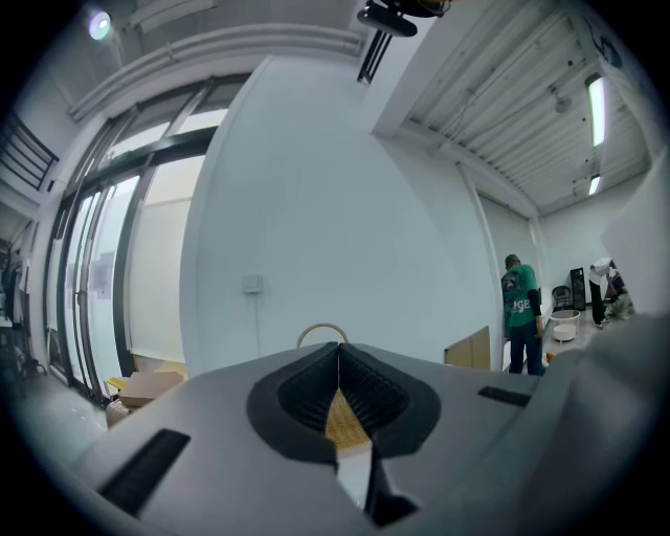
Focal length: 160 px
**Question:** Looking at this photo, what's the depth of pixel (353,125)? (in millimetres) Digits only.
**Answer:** 1036

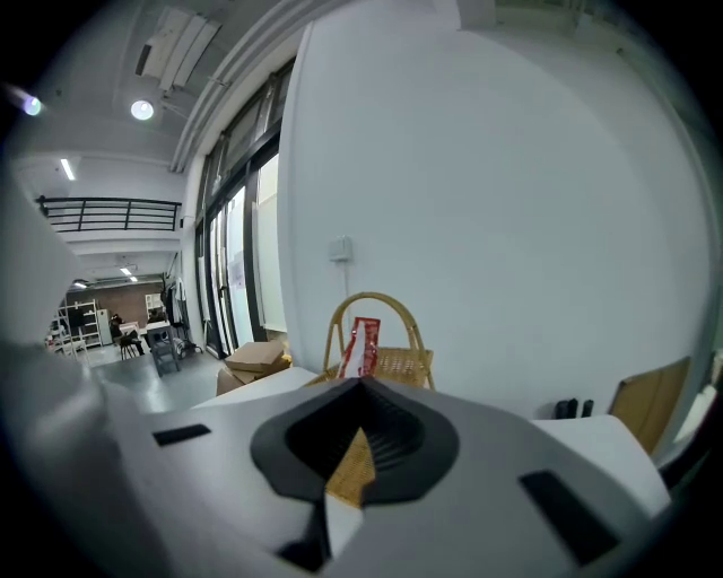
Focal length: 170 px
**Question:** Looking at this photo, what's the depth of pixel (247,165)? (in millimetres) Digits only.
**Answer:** 1379

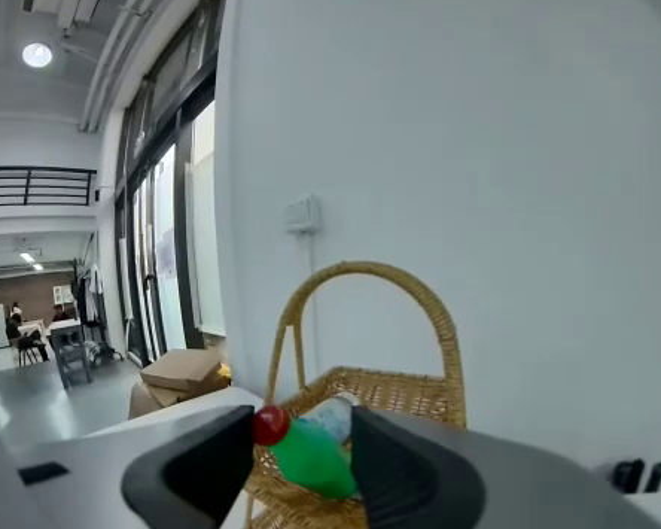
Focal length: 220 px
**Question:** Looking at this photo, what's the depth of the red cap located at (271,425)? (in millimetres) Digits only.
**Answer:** 78

